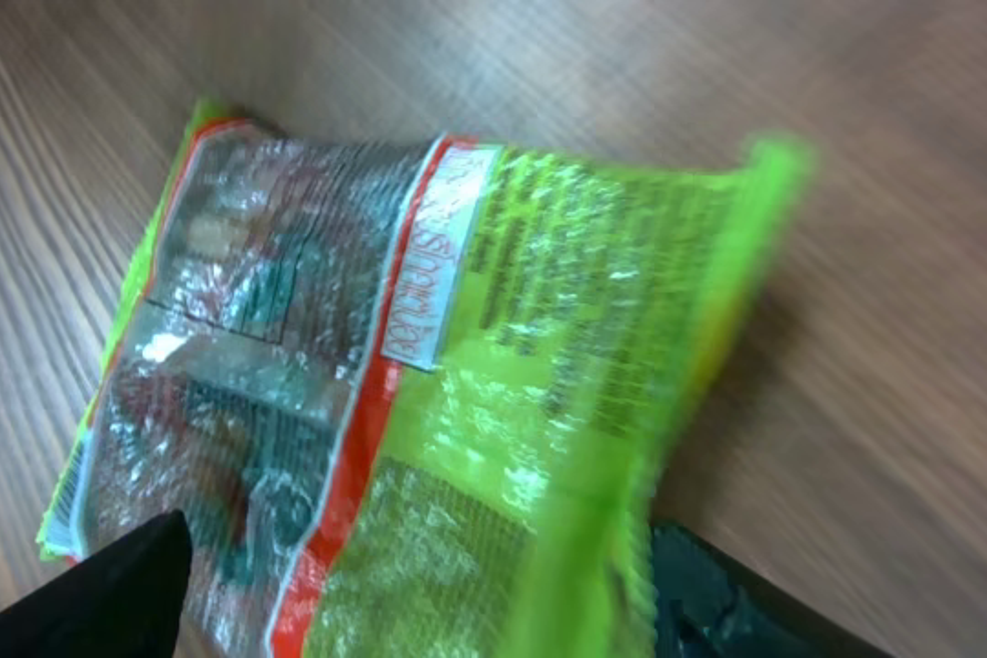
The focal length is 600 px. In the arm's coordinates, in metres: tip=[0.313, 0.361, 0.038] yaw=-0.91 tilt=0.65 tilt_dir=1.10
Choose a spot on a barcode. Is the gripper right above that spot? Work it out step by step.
Barcode: pixel (61, 521)
Where the gripper would land: (480, 502)
Error right in the picture ≈ -0.109 m
Error up in the picture ≈ -0.009 m
Picture right, in the arm's axes = (cos(yaw), sin(yaw)) = (cos(-0.91), sin(-0.91)) = (0.614, -0.790)
Picture up, in the arm's axes = (-sin(yaw), cos(yaw)) = (0.790, 0.614)
Move = error right × picture right + error up × picture up = -0.109 × (0.614, -0.790) + (-0.009) × (0.790, 0.614) = (-0.074, 0.081) m
New position = tip + move = (0.313, 0.361) + (-0.074, 0.081) = (0.239, 0.442) m
Distance to move = √((-0.074)² + 0.081²) = 0.110 m
Lined up (within 0.02 m)? 0.110 ≥ 0.02, so no
